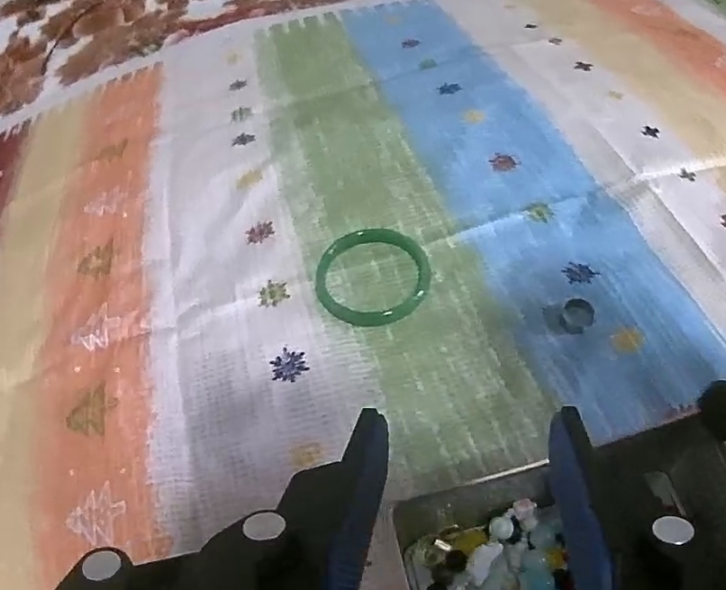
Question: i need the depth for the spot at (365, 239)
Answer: Somewhere near 37.9 centimeters.

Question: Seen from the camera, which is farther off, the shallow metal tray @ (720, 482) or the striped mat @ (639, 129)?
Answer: Probably the striped mat.

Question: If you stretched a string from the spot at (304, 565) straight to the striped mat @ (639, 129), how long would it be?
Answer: It's about 46.2 centimeters.

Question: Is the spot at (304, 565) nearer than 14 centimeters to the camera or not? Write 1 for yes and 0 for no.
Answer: 1

